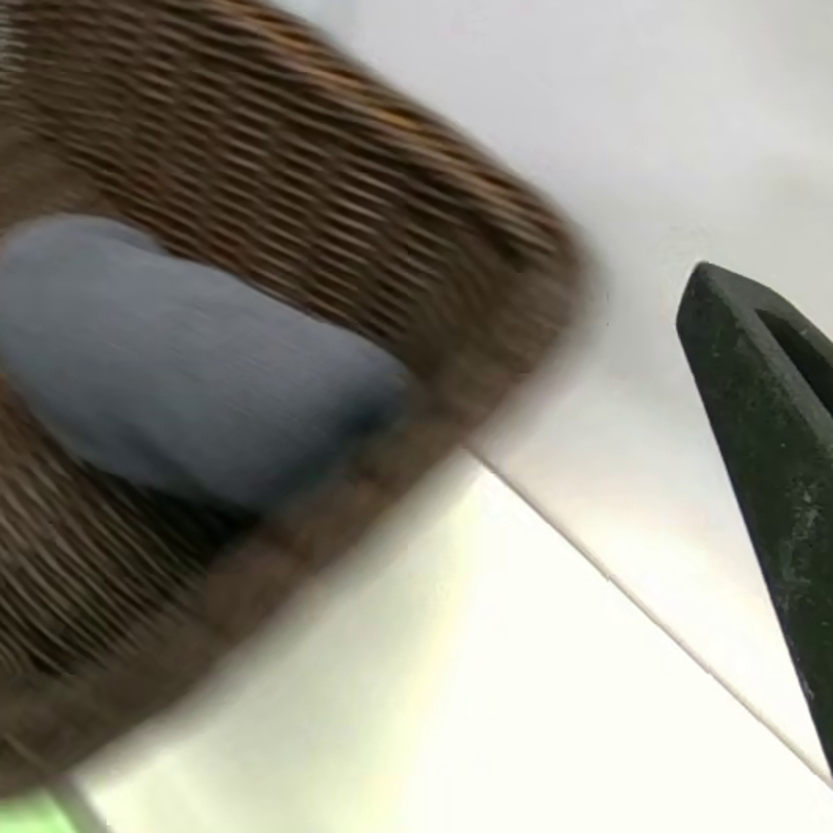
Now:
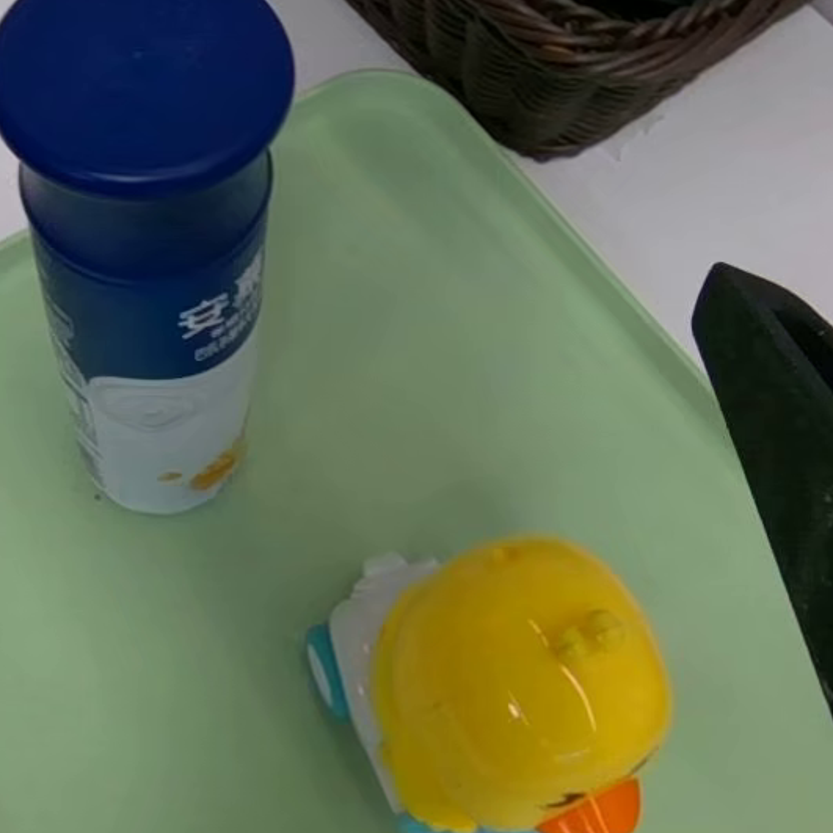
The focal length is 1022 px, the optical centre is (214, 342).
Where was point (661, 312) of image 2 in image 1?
out of view
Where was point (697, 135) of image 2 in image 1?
[308, 640]
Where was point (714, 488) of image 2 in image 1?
out of view
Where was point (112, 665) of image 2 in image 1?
out of view
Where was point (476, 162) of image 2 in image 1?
hidden
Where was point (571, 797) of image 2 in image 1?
out of view
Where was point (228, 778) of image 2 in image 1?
out of view
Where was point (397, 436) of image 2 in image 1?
out of view
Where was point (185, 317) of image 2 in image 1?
out of view
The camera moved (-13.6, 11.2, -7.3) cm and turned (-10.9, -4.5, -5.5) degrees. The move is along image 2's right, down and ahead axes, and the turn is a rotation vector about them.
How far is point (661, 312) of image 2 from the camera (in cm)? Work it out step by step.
Match in image 1: out of view, so can't triangulate
Depth ≈ 34.6 cm
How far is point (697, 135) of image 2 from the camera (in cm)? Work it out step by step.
Match in image 1: (308, 640)
Lens distortion: small
With the camera's turn undone = (308, 640) rotated by (10.9, 4.5, 5.5) degrees = (366, 451)
Shift in x = 366 − 697 = -331 px
Pixels from centre = 366 − 214 = 152 px
Depth = (focal length × move right − pixels from centre × move ahead) ÷ shift = (1022 × (-13.6) − 152 × (-7.3)) ÷ (-331) = (-13899.2 − (-1109.6)) ÷ (-331) = -12789.6 ÷ (-331) = 38.6 cm
